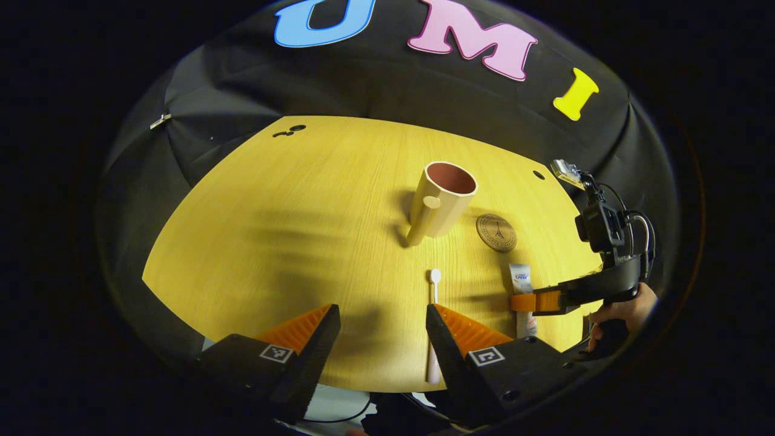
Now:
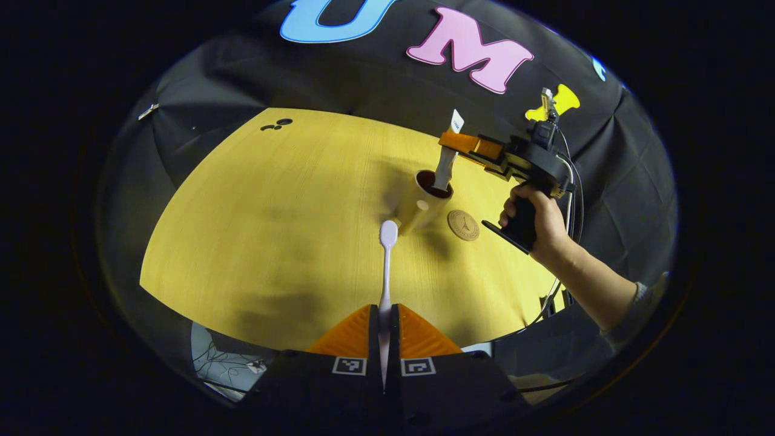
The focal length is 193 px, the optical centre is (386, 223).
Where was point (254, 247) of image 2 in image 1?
[245, 254]
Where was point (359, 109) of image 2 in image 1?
[375, 111]
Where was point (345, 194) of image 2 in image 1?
[350, 197]
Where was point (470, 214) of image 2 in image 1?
[506, 219]
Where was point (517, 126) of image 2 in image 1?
[548, 117]
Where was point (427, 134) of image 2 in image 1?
[452, 133]
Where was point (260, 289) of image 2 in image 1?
[243, 298]
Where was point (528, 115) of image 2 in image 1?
[556, 103]
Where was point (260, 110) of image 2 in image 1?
[277, 118]
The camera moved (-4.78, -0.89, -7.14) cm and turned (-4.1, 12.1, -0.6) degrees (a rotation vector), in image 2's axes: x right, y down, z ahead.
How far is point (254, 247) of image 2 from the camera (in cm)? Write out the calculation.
In image 1: (245, 254)
Lens distortion: too large to triangulate
Depth by eye ≈ 26.2 cm
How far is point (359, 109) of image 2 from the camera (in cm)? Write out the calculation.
In image 1: (375, 111)
Lens distortion: too large to triangulate
Depth by eye ≈ 56.7 cm
